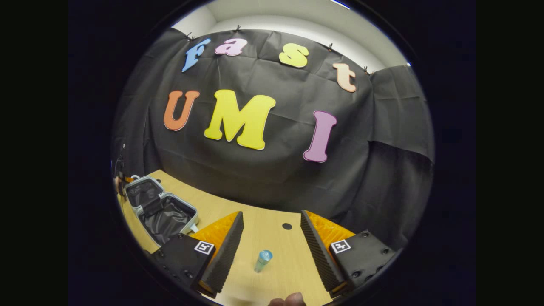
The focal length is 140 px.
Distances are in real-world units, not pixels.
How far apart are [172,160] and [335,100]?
1.08 metres

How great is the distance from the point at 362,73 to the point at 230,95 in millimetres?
1023

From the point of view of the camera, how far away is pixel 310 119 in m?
0.66

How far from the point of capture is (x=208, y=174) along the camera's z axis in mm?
705

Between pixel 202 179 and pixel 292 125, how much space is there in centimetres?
62.0

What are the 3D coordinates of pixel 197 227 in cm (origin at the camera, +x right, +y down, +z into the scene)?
(-32.1, 35.0, 42.8)

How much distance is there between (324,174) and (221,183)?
23.74 inches

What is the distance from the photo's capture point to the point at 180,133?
66.0 centimetres

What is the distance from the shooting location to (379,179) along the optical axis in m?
0.65

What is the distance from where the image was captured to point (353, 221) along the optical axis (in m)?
0.73

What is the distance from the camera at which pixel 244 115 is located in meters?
0.65

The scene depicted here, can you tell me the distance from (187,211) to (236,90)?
71.5 centimetres

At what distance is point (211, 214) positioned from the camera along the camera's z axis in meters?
0.55

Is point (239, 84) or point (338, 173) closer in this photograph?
point (239, 84)

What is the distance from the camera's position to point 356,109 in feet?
2.32

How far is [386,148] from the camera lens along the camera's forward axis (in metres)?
0.65

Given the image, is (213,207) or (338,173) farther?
(338,173)

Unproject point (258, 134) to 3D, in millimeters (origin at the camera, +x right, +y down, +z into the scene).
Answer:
(-74, -114, 660)

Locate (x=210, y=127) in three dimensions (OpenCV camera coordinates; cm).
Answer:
(-33.6, -16.9, 65.0)

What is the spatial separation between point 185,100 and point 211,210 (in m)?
0.74
